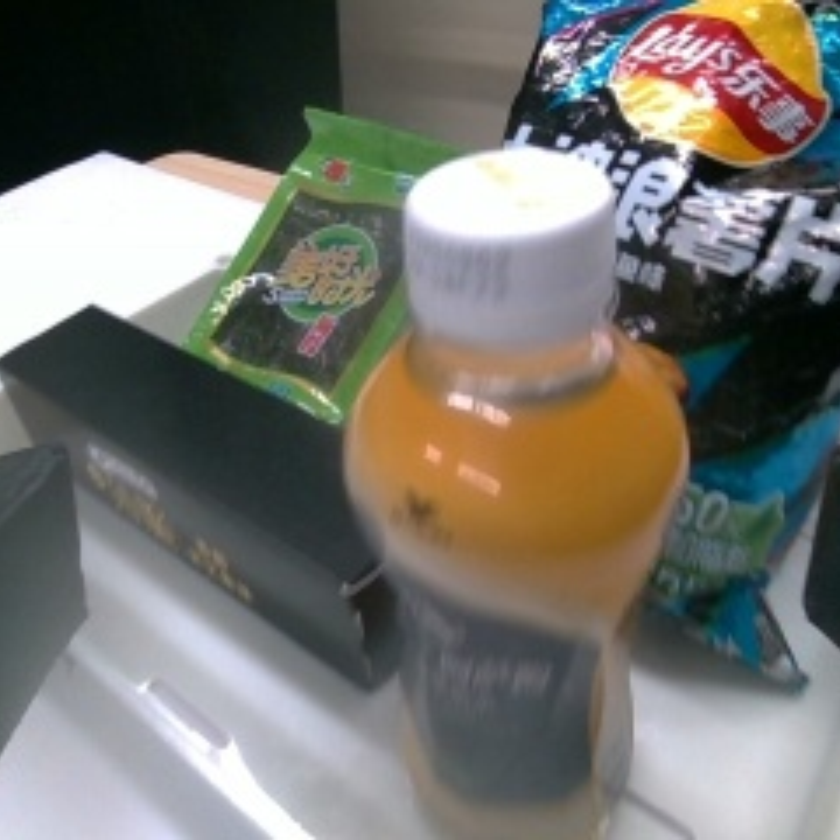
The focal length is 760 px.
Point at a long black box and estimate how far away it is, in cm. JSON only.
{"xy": [208, 460], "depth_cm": 24.2}
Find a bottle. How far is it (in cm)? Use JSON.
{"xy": [516, 446], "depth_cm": 11.9}
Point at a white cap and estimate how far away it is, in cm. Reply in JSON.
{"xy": [512, 229], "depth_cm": 10.5}
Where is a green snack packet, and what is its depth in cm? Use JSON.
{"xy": [299, 323], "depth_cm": 34.0}
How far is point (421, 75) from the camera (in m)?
1.631
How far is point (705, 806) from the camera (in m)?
0.200
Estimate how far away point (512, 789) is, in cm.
16.6
